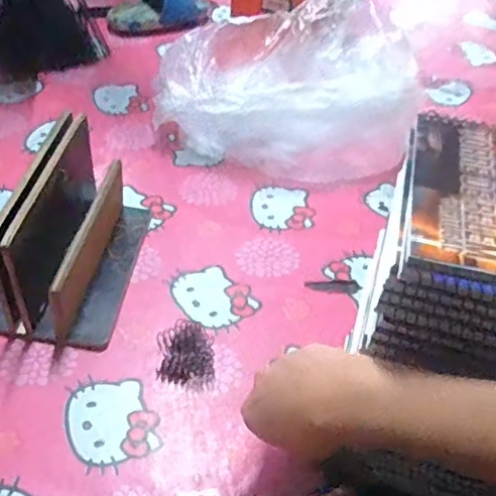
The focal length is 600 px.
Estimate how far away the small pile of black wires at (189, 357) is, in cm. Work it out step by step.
Edge pixels: (187, 319), (187, 387)
Real size ≈ 6.0 cm
Apparent size = 387 − 319 = 68 px
Distance from the camera = focal length × real size / apparent size = 600 × 6.0 / 68 = 52.9 cm
